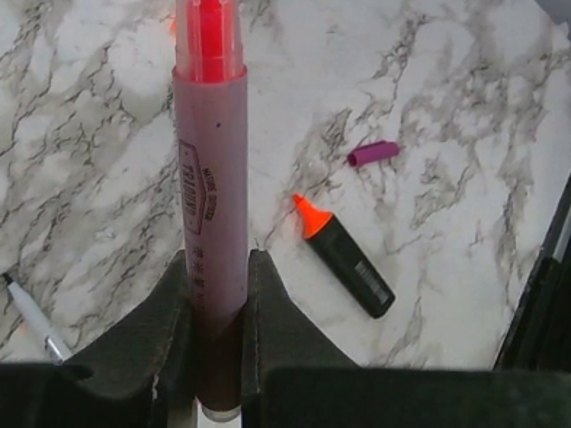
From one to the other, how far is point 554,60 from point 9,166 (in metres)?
0.528

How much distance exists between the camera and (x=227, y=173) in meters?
0.089

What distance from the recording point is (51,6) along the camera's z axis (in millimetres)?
330

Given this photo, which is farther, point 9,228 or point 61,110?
point 61,110

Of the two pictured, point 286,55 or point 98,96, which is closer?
point 98,96

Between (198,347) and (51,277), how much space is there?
0.232 meters

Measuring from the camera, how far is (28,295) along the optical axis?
0.284 meters

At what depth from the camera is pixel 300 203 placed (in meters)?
0.373

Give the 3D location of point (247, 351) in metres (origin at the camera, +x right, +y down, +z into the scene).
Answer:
(-0.006, 0.021, 0.088)

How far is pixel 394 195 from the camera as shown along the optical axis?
1.411 feet

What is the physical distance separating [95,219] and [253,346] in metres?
0.248

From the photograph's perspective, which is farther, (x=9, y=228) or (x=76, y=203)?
(x=76, y=203)

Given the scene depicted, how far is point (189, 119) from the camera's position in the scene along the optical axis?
83 mm

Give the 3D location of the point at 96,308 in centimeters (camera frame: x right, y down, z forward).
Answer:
(-10.2, 5.1, 30.2)

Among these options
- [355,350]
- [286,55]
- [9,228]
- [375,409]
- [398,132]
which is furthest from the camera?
[398,132]

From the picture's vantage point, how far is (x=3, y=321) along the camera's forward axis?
0.278 meters

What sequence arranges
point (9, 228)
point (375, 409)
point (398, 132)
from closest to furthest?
1. point (375, 409)
2. point (9, 228)
3. point (398, 132)

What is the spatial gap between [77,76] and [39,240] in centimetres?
10.1

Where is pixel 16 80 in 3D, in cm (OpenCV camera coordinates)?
(-15.2, -7.5, 30.9)

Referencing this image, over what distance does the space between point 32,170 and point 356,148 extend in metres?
0.226

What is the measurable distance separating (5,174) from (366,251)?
0.238 metres

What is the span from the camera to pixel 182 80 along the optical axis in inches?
3.15

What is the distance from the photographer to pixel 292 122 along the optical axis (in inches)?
15.73
